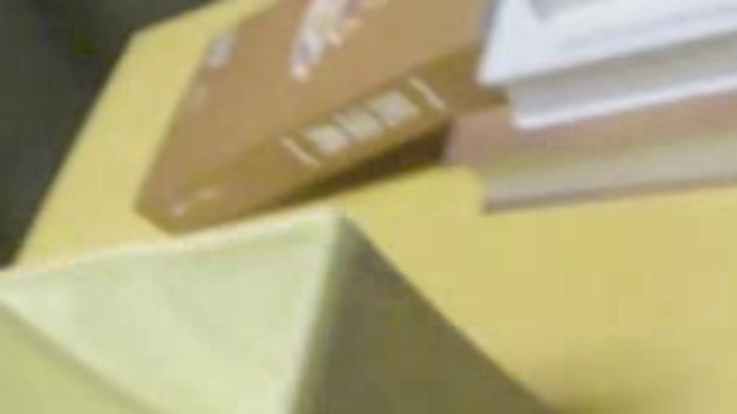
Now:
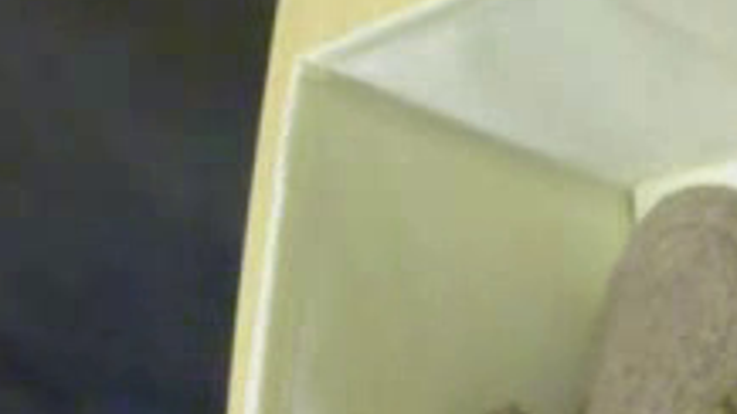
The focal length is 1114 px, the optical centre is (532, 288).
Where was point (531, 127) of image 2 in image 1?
[108, 377]
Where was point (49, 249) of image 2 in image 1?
out of view
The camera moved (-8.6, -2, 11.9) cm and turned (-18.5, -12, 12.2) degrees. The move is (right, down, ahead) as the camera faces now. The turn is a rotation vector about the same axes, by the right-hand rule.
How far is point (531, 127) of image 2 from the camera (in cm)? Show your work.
In image 1: (108, 377)
Lens distortion: too large to triangulate
Depth ≈ 35.6 cm
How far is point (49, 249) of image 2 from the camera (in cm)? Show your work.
In image 1: out of view, so can't triangulate
Depth ≈ 72.4 cm
